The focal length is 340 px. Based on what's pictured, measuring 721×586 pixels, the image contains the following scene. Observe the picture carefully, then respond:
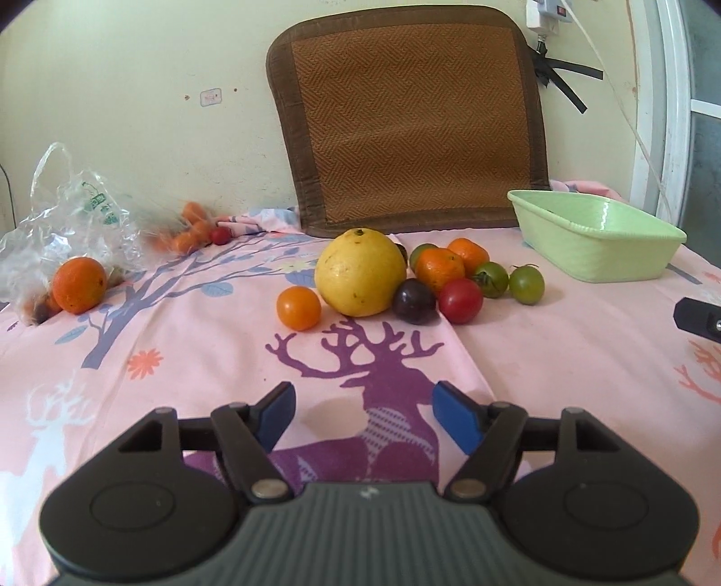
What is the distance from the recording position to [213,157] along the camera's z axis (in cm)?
42.7

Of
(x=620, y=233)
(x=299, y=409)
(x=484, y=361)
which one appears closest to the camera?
(x=299, y=409)

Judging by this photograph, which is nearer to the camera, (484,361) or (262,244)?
(484,361)

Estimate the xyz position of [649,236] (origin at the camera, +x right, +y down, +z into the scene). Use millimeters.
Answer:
(245, -64, 212)

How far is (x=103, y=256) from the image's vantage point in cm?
33.6

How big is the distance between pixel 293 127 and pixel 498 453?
469 millimetres

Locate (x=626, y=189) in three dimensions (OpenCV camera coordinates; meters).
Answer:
(0.523, -0.245, 0.500)

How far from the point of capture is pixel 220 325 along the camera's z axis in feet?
0.788

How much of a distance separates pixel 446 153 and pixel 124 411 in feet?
1.574

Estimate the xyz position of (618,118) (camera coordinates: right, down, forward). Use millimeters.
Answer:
(473, -363, 425)

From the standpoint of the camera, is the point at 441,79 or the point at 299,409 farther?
the point at 441,79

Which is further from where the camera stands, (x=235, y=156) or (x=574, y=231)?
(x=235, y=156)

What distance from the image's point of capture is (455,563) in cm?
4.0

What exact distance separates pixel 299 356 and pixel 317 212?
315mm

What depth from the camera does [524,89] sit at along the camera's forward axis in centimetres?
38.7

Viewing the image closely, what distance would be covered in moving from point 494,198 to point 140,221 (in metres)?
0.500

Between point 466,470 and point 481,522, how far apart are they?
1.7 cm

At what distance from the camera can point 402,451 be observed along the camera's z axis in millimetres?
142

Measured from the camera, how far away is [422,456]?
13.8 cm

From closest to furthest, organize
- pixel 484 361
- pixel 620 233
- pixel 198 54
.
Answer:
pixel 484 361, pixel 620 233, pixel 198 54

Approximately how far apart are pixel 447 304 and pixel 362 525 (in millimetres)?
176

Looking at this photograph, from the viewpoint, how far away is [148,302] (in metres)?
0.286

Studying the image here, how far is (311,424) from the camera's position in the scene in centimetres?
15.9
